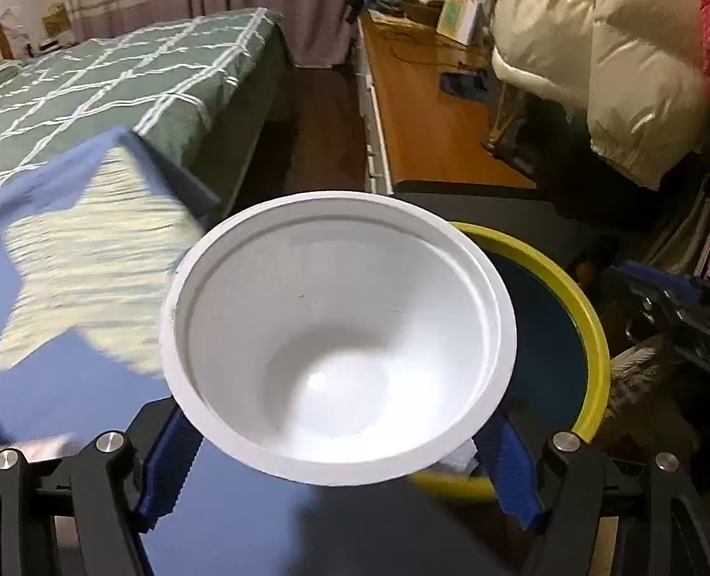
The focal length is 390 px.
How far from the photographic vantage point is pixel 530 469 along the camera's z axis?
0.071 m

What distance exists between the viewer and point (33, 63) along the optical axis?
1.394m

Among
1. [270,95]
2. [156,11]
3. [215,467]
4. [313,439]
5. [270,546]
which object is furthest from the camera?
[156,11]

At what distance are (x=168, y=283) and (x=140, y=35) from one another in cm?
195.8

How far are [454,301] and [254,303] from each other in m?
0.061

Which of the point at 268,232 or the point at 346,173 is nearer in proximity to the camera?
the point at 268,232

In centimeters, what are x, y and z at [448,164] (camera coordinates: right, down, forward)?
(16.2, -21.1, 63.5)

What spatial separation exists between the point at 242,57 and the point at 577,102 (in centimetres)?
121.9

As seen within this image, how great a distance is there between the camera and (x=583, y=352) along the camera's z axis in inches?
10.68

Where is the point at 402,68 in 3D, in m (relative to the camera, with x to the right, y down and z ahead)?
(0.144, -0.623, 0.981)

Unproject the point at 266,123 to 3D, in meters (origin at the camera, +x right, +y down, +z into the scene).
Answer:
(-0.476, -0.898, 1.964)

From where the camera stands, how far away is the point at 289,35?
91.01 inches

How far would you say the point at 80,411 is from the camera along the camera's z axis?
0.523ft

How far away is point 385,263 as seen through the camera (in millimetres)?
125

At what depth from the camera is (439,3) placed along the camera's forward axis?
135.3 centimetres

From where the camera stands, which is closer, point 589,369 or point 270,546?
point 270,546

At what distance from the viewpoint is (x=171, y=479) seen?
76 mm

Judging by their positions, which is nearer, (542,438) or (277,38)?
(542,438)

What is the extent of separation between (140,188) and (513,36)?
0.384 metres

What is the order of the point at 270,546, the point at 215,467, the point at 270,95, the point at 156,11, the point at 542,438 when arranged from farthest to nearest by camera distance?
the point at 156,11 → the point at 270,95 → the point at 215,467 → the point at 270,546 → the point at 542,438

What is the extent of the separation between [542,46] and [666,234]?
0.287 m

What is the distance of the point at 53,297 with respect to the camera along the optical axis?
20.3 cm

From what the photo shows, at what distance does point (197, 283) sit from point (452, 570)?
0.149 meters
